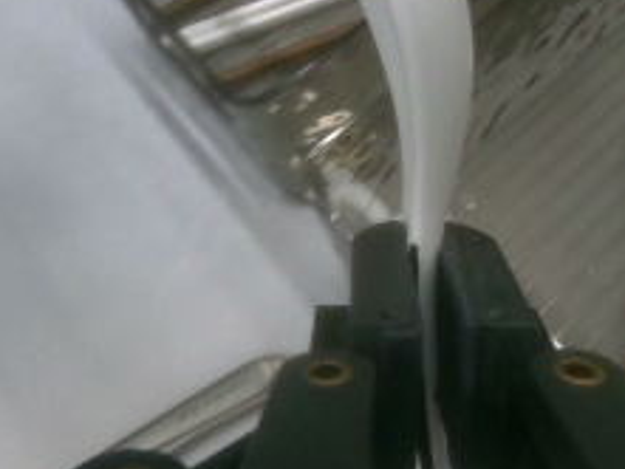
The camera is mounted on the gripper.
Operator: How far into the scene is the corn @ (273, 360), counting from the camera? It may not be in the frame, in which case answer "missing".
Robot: missing
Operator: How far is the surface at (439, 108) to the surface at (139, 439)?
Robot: 20.5 cm
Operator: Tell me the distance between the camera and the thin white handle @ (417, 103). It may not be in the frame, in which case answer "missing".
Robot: 8.3 cm
